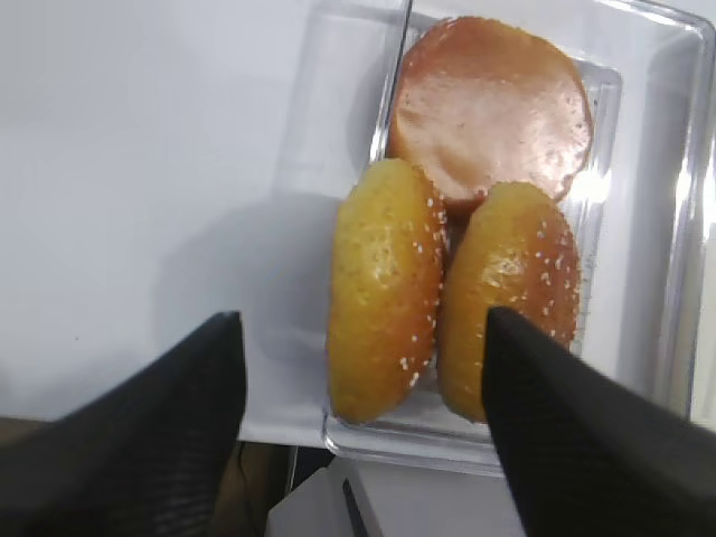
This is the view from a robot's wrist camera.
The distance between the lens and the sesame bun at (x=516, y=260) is 7.2 in.
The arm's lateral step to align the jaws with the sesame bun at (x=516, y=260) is 2.0 in right.
